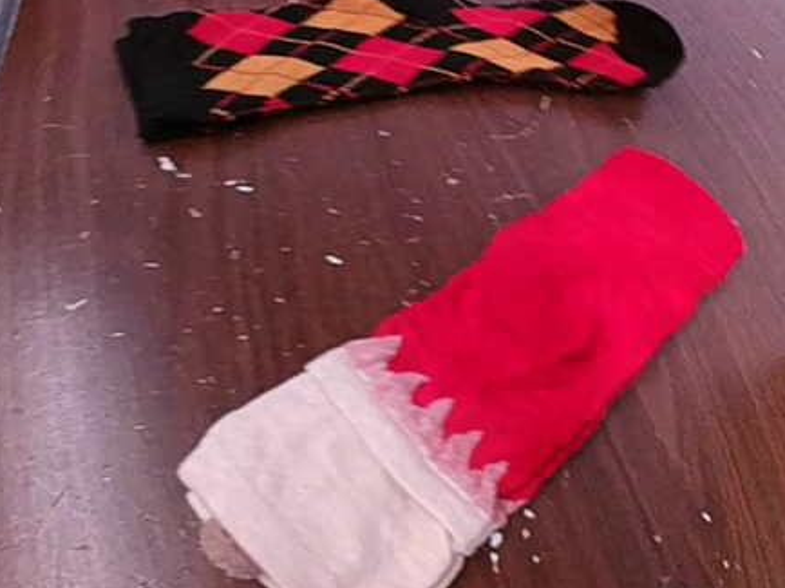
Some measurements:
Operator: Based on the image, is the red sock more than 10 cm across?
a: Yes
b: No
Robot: b: No
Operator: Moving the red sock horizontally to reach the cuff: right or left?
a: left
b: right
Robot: a: left
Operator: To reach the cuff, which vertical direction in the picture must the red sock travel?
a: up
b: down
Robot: b: down
